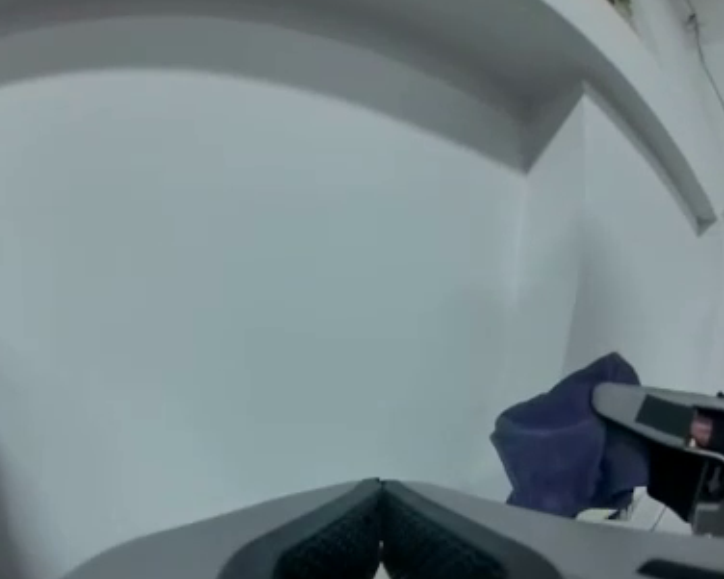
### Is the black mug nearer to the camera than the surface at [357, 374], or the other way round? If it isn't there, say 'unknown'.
unknown

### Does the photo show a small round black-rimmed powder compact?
No

### Does this frame include the cloth?
Yes

